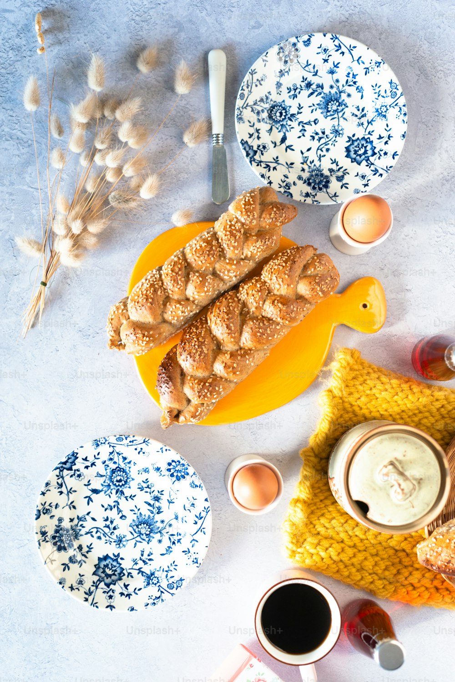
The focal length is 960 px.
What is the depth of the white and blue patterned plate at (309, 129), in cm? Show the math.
Edges: (234, 118), (406, 118)
Real span ~ 17.7 cm
Span in pixels = 406 - 234 = 172 px
Distance from the camera = focal length * real span / span in pixels = 960 * 17.7 / 172 = 98.8 cm
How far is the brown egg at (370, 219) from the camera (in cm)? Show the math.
Edges: (341, 219), (392, 219)
Real span ~ 4.9 cm
Span in pixels = 392 - 341 = 51 px
Distance from the camera = focal length * real span / span in pixels = 960 * 4.9 / 51 = 92.2 cm
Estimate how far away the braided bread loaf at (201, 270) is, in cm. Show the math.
Edges: (109, 347), (281, 202)
Real span ~ 21.6 cm
Span in pixels = sqrt((281 - 109)**2 + (347 - 202)**2) = 225 px
Distance from the camera = focal length * real span / span in pixels = 960 * 21.6 / 225 = 92.2 cm
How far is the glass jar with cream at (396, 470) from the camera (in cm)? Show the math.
Edges: (327, 475), (450, 475)
Real span ~ 11.3 cm
Span in pixels = 450 - 327 = 123 px
Distance from the camera = focal length * real span / span in pixels = 960 * 11.3 / 123 = 88.2 cm
